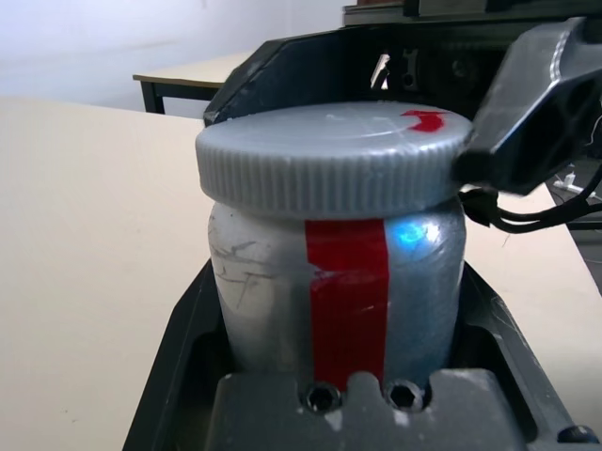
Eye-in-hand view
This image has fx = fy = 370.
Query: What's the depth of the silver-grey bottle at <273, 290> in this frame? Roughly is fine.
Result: ~3 inches.
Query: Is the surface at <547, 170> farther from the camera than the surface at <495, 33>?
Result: No.
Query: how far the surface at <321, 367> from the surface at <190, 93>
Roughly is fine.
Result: ~56 inches.
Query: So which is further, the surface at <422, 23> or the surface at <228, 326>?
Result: The surface at <422, 23>.
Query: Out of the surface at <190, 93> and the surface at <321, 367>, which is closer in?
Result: The surface at <321, 367>.
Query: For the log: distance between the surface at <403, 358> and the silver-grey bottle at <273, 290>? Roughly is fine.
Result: ~1 inch.
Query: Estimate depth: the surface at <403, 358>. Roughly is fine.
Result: ~3 inches.
